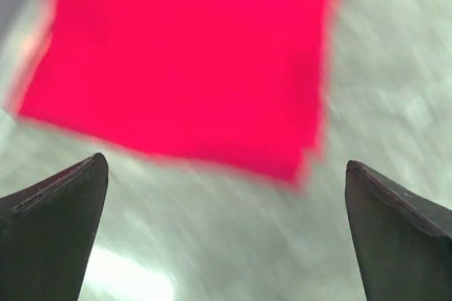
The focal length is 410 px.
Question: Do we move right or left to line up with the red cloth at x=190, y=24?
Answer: left

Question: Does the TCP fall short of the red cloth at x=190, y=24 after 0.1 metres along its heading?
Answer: yes

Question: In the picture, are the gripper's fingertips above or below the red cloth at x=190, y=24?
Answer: below

